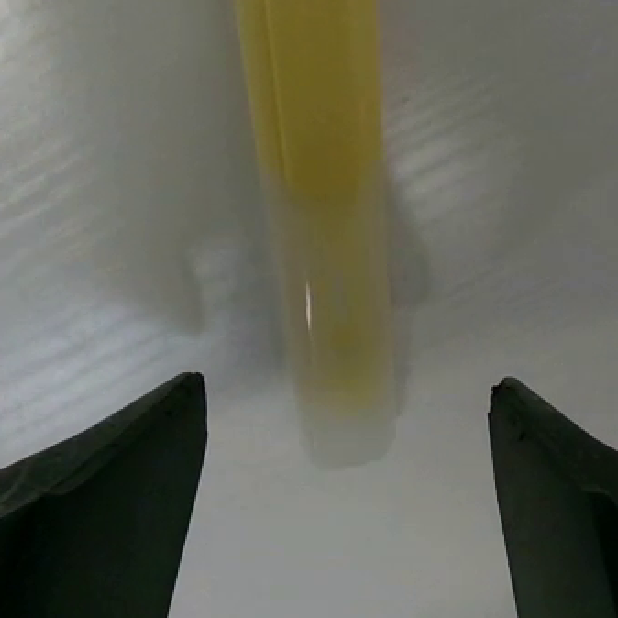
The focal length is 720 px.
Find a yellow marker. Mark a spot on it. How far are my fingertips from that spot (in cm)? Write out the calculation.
Where the fingertips would meet: pixel (345, 393), depth: about 14.9 cm
Yellow marker: pixel (312, 142), depth: about 12.8 cm
Ahead = object depth - fingertip depth = 12.8 - 14.9 = -2.1 cm
Right of the fingertips: about -0.5 cm
Down from the fingertips: about -4.7 cm
Total distance = sqrt(ahead^2 + right^2 + down^2) = sqrt((-2.1)^2 + (-0.5)^2 + (-4.7)^2) = 5.2 cm
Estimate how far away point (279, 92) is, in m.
0.124
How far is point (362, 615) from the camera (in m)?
0.224
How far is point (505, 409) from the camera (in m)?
0.135
